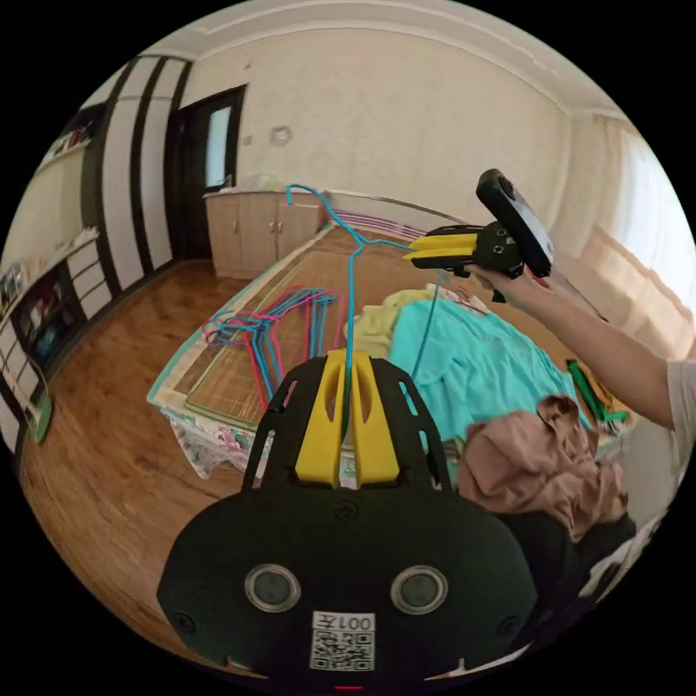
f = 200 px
- viewer distance to the surface at 391,206: 1.69m
- the surface at 191,270 depth estimate: 2.10m
- farther one between the surface at 201,297 and the surface at 437,384: the surface at 201,297
- depth excess of the surface at 339,210 over the surface at 278,268: 0.92m
